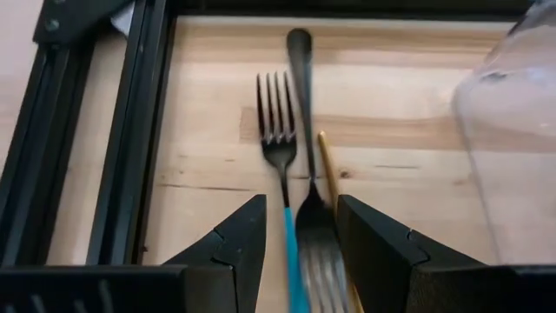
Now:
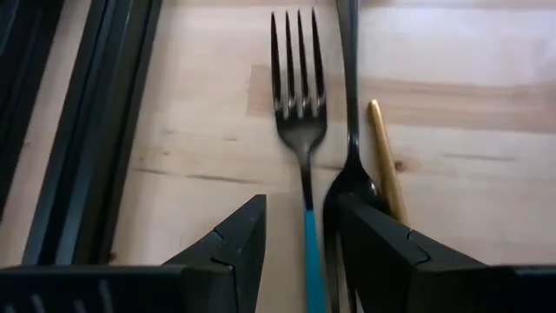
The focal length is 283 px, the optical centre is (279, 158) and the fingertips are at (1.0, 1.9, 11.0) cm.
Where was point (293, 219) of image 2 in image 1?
[276, 222]
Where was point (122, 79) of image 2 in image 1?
[148, 119]
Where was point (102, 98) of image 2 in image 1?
[137, 135]
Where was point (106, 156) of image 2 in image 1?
[140, 176]
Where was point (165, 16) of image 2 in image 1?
[174, 70]
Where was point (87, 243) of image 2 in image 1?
[131, 243]
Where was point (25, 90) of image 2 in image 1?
[70, 127]
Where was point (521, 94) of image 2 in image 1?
[421, 124]
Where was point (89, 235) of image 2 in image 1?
[132, 237]
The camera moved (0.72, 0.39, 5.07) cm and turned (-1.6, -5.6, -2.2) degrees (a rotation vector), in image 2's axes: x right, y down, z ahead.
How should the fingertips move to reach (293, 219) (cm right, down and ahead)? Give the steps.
Same point in image 1: (276, 222)
Lens distortion: small, but the parallax is too slight for a reliable depth
Depth by eye ≈ 11.1 cm
Right of the camera = (x − centre x) × depth ÷ focal length = (293 − 279) × 11.1 ÷ 283 = 0.5 cm
Down from the camera = (y − centre y) × depth ÷ focal length = (219 − 158) × 11.1 ÷ 283 = 2.4 cm
Offset = (right, down, depth) − fingertips = (0.5, 2.4, 11.1) − (1.0, 1.9, 11.0) = (-0.5, 0.5, 0.1) cm
Is that point where the fingertips would close? yes
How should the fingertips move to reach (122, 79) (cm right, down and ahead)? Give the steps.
Same point in image 1: (148, 119)
Lens distortion: small
With the camera's turn undone = (148, 119) rotated by (1.6, 5.6, 2.2) degrees = (181, 108)
Disparity in x = 181 − 122 = 59 px
Pixels from centre = 181 − 279 = -98 px
Depth = (focal length × move right − pixels from centre × move ahead) ÷ disparity = (283 × 0.72 − (-98) × 5.07) ÷ 59 = (203.76 − (-496.86)) ÷ 59 = 700.62 ÷ 59 = 11.9 cm
Right of the camera = (x − centre x) × depth ÷ focal length = (122 − 279) × 11.9 ÷ 283 = -6.6 cm
Down from the camera = (y − centre y) × depth ÷ focal length = (79 − 158) × 11.9 ÷ 283 = -3.3 cm
Offset = (right, down, depth) − fingertips = (-6.6, -3.3, 11.9) − (1.0, 1.9, 11.0) = (-7.6, -5.2, 0.9) cm
Is that point where the fingertips would close? no
